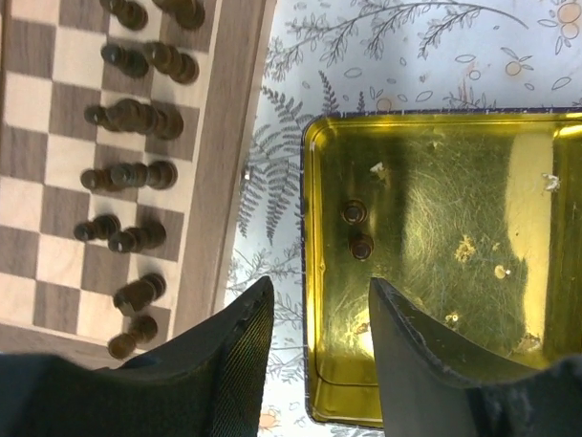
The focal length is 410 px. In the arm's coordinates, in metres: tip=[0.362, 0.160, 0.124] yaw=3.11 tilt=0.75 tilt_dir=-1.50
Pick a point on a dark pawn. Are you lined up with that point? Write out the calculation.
Dark pawn: pixel (124, 57)
Spot straight below the gripper: (340, 240)
Error right in the image ~ -0.112 m
Error up in the image ~ 0.103 m
Image right, in the arm's axes = (cos(yaw), sin(yaw)) = (cos(3.11), sin(3.11)) = (-1.000, 0.032)
Image up, in the arm's axes = (-sin(yaw), cos(yaw)) = (-0.032, -1.000)
Move = error right * image right + error up * image up = -0.112 * (-1.000, 0.032) + 0.103 * (-0.032, -1.000) = (0.109, -0.107) m
Target = tip + move = (0.362, 0.160) + (0.109, -0.107) = (0.471, 0.053) m
Length of the move = sqrt(0.109**2 + (-0.107)**2) = 0.153 m
Lined up (within 0.02 m)? 0.153 >= 0.02, so no
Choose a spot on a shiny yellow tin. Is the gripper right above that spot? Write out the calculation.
Shiny yellow tin: pixel (482, 206)
Spot straight below the gripper: (340, 240)
Error right in the image ~ 0.086 m
Error up in the image ~ 0.022 m
Image right, in the arm's axes = (cos(yaw), sin(yaw)) = (cos(3.11), sin(3.11)) = (-1.000, 0.032)
Image up, in the arm's axes = (-sin(yaw), cos(yaw)) = (-0.032, -1.000)
Move = error right * image right + error up * image up = 0.086 * (-1.000, 0.032) + 0.022 * (-0.032, -1.000) = (-0.087, -0.019) m
Target = tip + move = (0.362, 0.160) + (-0.087, -0.019) = (0.275, 0.141) m
Length of the move = sqrt((-0.087)**2 + (-0.019)**2) = 0.089 m
Lined up (within 0.02 m)? 0.089 >= 0.02, so no
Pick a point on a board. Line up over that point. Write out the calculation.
Board: pixel (26, 282)
Spot straight below the gripper: (340, 240)
Error right in the image ~ -0.198 m
Error up in the image ~ -0.026 m
Image right, in the arm's axes = (cos(yaw), sin(yaw)) = (cos(3.11), sin(3.11)) = (-1.000, 0.032)
Image up, in the arm's axes = (-sin(yaw), cos(yaw)) = (-0.032, -1.000)
Move = error right * image right + error up * image up = -0.198 * (-1.000, 0.032) + (-0.026) * (-0.032, -1.000) = (0.199, 0.020) m
Target = tip + move = (0.362, 0.160) + (0.199, 0.020) = (0.561, 0.180) m
Length of the move = sqrt(0.199**2 + 0.020**2) = 0.200 m
Lined up before moving (within 0.02 m)? 0.200 >= 0.02, so no
